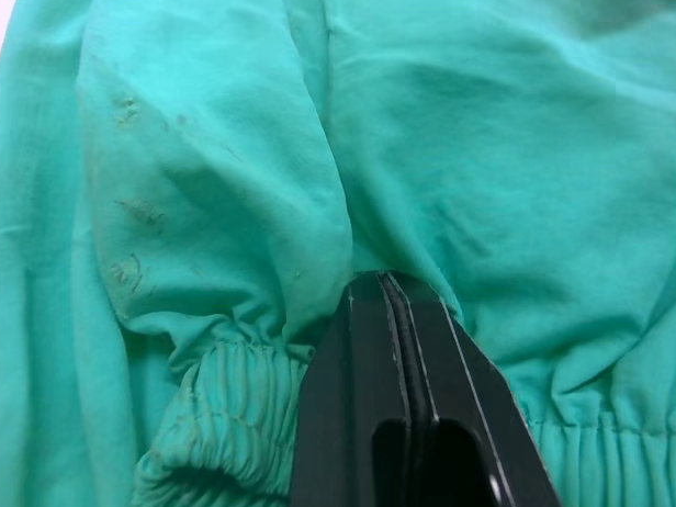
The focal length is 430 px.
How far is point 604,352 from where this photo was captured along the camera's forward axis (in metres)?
0.08

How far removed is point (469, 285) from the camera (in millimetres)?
88

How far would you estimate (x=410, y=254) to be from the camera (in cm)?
9.0

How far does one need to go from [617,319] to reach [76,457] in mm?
105

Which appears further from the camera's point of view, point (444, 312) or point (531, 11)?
point (531, 11)

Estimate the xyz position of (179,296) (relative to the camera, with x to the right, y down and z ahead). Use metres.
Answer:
(-0.031, 0.008, 0.084)

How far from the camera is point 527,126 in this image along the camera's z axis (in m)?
0.09

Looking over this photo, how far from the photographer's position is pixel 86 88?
9.0 cm

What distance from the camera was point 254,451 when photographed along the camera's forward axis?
0.07m

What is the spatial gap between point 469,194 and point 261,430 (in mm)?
60

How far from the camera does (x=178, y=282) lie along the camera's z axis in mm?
83

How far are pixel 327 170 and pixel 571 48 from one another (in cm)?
6.2

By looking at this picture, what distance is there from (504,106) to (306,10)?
0.06m

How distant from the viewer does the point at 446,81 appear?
0.307 ft

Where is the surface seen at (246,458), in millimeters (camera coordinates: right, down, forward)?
(-14, 32, 68)

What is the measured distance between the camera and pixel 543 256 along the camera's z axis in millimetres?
84

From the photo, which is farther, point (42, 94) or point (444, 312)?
point (42, 94)

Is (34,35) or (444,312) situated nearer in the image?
(444,312)

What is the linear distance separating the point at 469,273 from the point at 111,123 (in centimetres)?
7.7

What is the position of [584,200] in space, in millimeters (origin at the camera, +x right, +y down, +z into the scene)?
(49, -11, 86)

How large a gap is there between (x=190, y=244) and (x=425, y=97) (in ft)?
0.19
